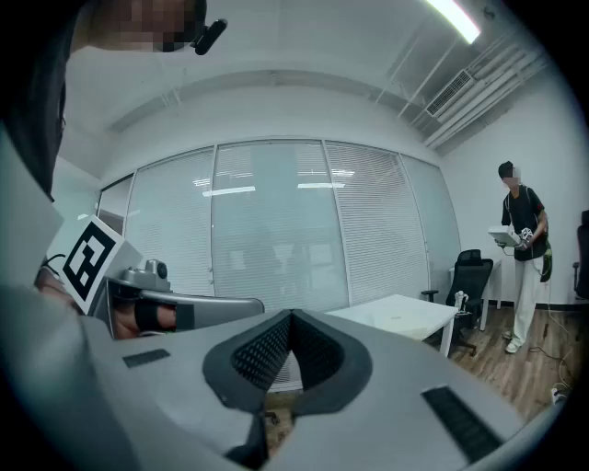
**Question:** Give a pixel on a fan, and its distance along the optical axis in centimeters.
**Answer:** can't see any fan

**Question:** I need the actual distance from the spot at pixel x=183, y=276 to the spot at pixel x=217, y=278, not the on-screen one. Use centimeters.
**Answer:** 29.6 cm

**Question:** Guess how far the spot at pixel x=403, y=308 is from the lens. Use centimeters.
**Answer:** 74.3 cm

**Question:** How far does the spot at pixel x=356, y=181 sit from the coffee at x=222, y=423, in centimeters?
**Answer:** no coffee in view

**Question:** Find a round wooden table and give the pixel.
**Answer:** not visible

